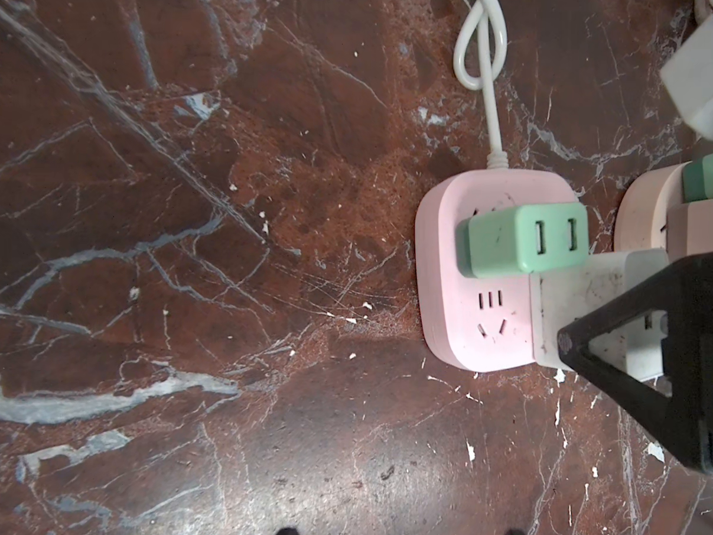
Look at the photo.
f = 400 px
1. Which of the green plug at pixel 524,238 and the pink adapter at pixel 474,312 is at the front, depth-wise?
the green plug
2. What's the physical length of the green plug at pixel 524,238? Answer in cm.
5.1cm
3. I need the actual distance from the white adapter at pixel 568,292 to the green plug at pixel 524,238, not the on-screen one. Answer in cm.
5.4cm
